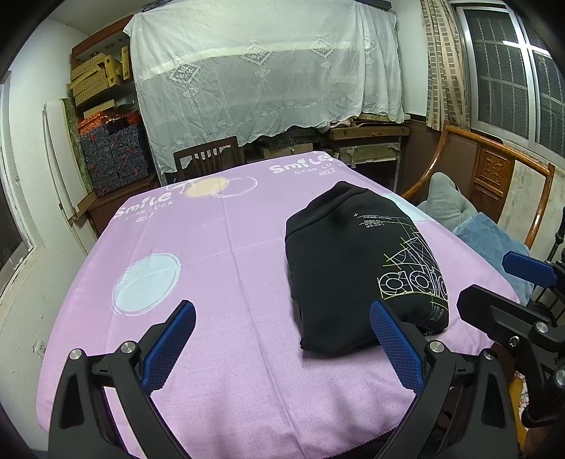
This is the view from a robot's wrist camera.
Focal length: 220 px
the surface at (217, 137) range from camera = 45.1 inches
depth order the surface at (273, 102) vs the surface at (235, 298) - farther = the surface at (273, 102)
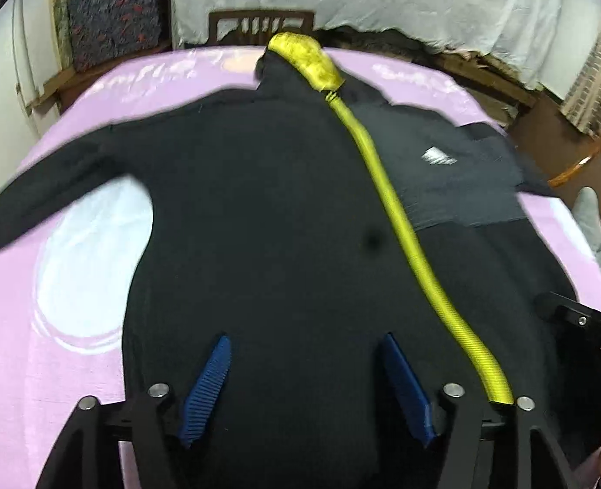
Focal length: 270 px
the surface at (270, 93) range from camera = 11.7 inches
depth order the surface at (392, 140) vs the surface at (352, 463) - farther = the surface at (392, 140)
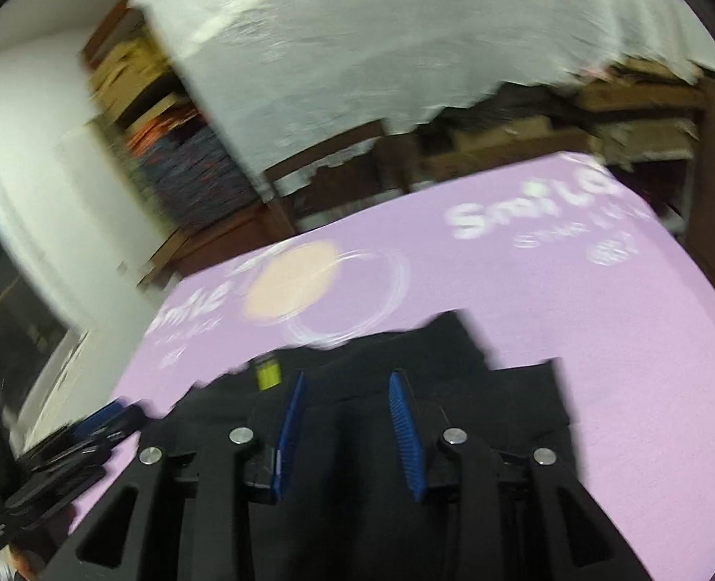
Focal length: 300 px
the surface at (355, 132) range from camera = 27.4 inches
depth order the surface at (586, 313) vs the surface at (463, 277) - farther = the surface at (463, 277)
